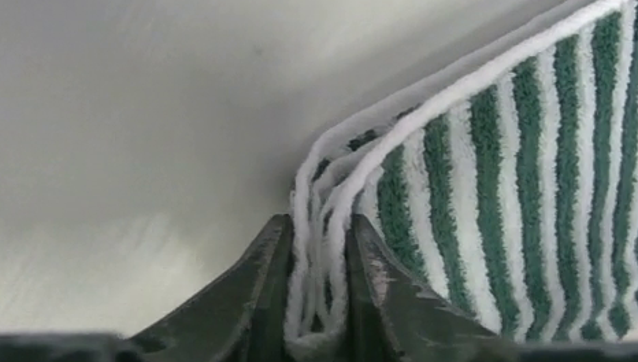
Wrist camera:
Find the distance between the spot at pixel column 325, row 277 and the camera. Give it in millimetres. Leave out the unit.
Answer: 134
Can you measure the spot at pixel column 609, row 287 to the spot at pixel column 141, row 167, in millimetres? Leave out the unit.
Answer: 207
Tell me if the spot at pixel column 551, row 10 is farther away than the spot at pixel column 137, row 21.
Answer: yes
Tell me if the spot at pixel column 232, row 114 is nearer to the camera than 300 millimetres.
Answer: yes
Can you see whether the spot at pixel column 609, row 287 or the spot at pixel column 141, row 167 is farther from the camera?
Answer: spot at pixel column 609, row 287
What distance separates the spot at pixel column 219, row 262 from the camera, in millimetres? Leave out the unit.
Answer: 156
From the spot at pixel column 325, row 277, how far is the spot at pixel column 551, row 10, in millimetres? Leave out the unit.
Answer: 109
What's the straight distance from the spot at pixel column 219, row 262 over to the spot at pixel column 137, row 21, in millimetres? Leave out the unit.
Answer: 68
